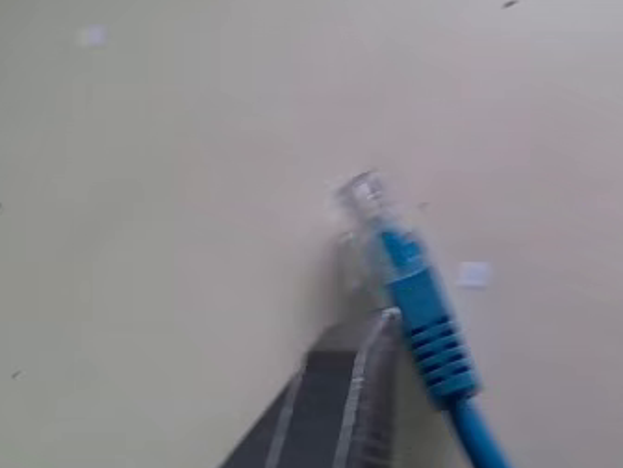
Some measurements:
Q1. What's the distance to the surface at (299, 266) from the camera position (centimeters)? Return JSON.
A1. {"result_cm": 13.7}

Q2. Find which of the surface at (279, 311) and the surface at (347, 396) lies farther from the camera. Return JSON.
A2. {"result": "surface at (279, 311)"}

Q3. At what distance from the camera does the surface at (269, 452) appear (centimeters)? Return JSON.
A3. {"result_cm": 6.8}

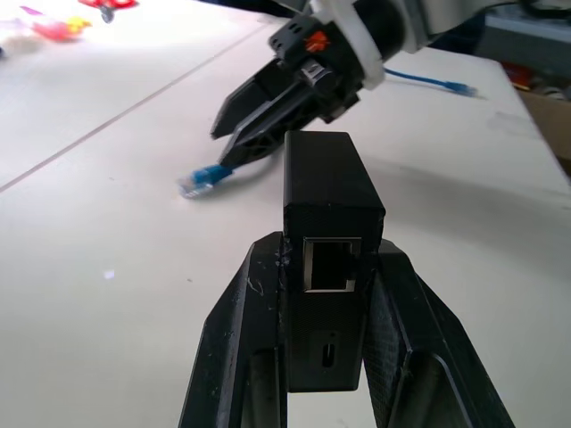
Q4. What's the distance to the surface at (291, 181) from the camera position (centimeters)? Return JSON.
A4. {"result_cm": 8.3}

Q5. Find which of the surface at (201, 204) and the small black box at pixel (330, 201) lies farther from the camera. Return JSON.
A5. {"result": "surface at (201, 204)"}

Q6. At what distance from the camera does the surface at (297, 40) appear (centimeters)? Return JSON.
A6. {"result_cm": 18.8}

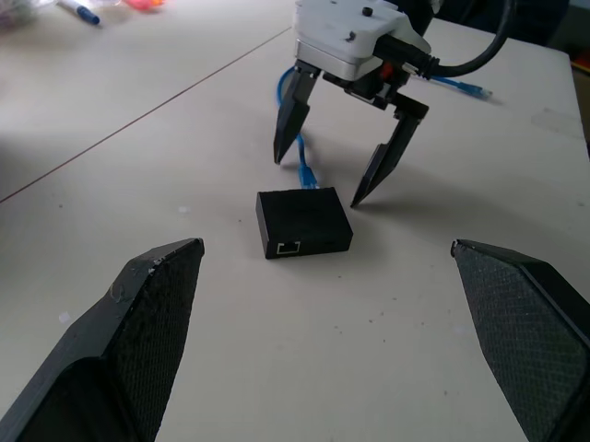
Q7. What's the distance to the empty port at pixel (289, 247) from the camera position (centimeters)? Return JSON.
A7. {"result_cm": 23.1}

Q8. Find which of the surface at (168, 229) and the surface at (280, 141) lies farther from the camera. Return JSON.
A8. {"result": "surface at (280, 141)"}

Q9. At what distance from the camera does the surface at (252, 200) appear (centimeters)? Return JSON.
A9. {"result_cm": 26.8}

